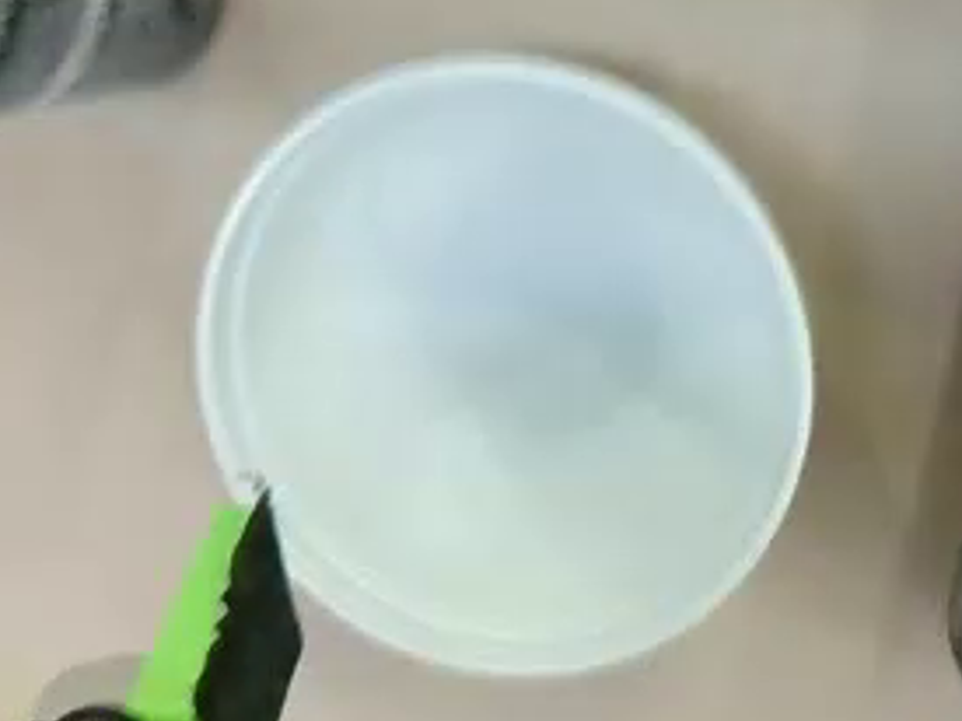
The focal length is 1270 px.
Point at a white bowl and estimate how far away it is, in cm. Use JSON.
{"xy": [505, 341], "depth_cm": 26.9}
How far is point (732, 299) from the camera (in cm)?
25.3
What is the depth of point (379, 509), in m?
0.25
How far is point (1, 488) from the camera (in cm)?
29.7
